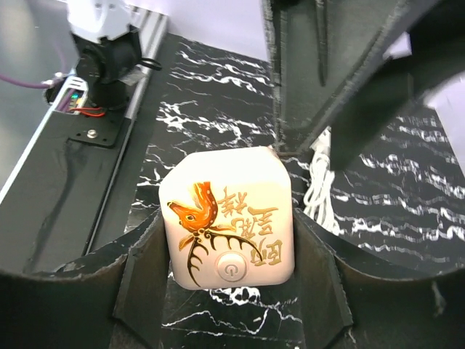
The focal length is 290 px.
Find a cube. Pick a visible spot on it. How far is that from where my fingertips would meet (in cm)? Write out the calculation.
Where the fingertips would meet: at (231, 214), depth ≈ 14.9 cm
Cube: at (229, 218), depth ≈ 11.8 cm
Ahead = object depth - fingertip depth = 11.8 - 14.9 = -3.1 cm
Right of the fingertips ≈ -0.1 cm
Down from the fingertips ≈ -0.2 cm
Distance = √(ahead² + right² + down²) = √((-3.1)² + (-0.1)² + (-0.2)²) = 3.1 cm
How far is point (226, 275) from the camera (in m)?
0.12
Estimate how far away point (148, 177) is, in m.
0.45
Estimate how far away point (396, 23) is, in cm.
10.2
